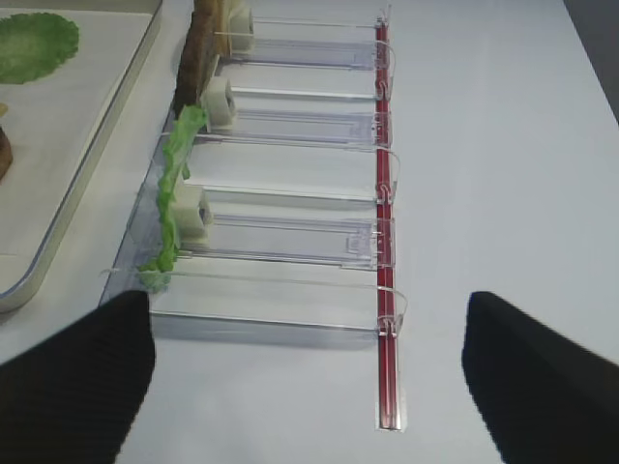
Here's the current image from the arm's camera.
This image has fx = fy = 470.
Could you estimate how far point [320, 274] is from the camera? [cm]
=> roughly 32.1 cm
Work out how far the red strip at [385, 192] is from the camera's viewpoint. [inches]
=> roughly 14.3 in
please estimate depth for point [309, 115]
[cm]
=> roughly 41.4 cm
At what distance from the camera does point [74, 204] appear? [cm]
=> roughly 35.2 cm
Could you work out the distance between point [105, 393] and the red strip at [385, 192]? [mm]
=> roughly 289 mm
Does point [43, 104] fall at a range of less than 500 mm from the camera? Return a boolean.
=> true
